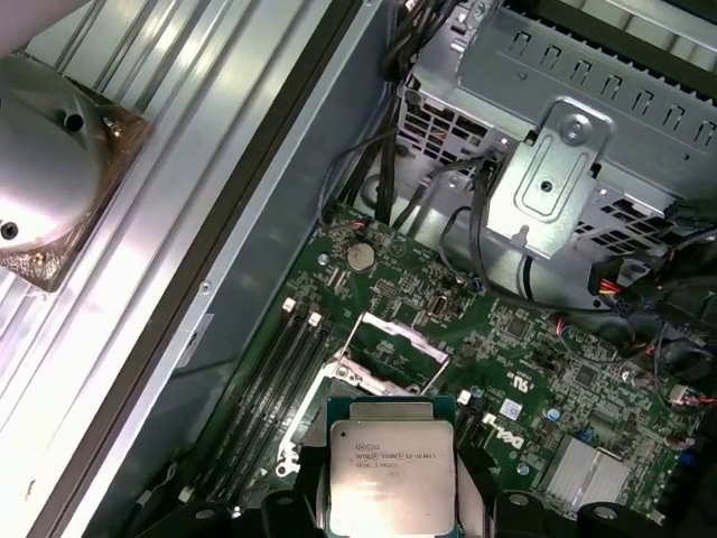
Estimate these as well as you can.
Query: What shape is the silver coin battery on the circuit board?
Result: It is round and flat, like a coin.
Query: The green board at x=503, y=369 vs point x=485, y=40: is the first one farther from the camera? Yes or no?
Result: Yes
Query: From this vantage point, how far off is point x=621, y=183? Give it in cm.
Result: 24.4
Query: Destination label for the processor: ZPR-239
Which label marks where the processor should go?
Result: The processor should go to the place labelled ZPR-239.
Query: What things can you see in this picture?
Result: There is a processor held in a gripper, a green circuit board with memory slots and a socket bracket, black cables, a metal computer case and a ridged metal surface with a grey rounded base on it.
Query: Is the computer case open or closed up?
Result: The case is open, so the circuit board and cables inside are visible.
